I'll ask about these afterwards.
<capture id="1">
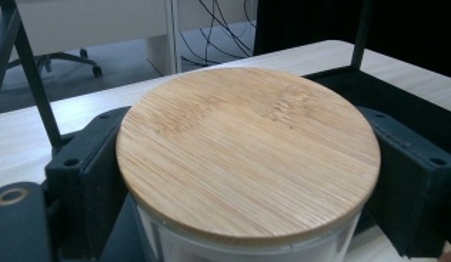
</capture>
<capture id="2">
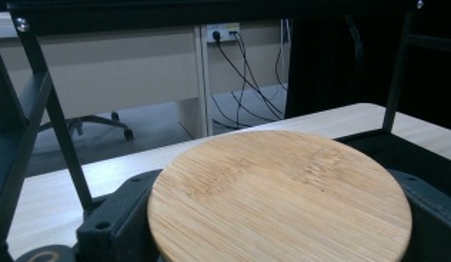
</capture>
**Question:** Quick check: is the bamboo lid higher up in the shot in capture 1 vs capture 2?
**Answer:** Yes.

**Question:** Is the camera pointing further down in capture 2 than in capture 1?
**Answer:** No.

